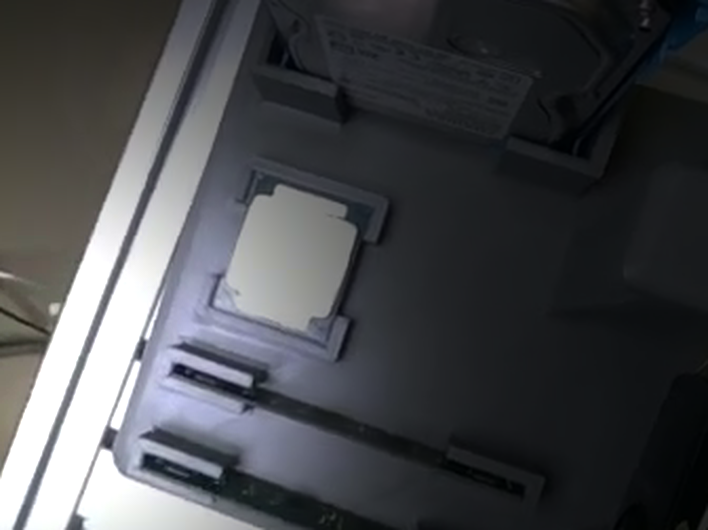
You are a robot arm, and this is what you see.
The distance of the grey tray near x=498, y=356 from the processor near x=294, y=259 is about 0.084 metres.
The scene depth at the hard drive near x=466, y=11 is 0.198 metres.
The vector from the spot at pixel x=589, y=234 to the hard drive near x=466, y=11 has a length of 0.123 metres.
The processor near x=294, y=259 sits 0.309 metres from the camera.
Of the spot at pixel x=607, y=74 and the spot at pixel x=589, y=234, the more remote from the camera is the spot at pixel x=589, y=234.
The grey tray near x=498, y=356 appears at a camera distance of 0.313 metres.
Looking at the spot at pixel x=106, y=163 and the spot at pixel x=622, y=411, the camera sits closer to the spot at pixel x=622, y=411.
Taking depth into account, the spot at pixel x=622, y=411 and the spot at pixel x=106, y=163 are 1.002 metres apart.
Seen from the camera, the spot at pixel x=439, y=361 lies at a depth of 0.315 metres.
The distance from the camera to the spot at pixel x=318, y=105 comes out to 0.308 metres.
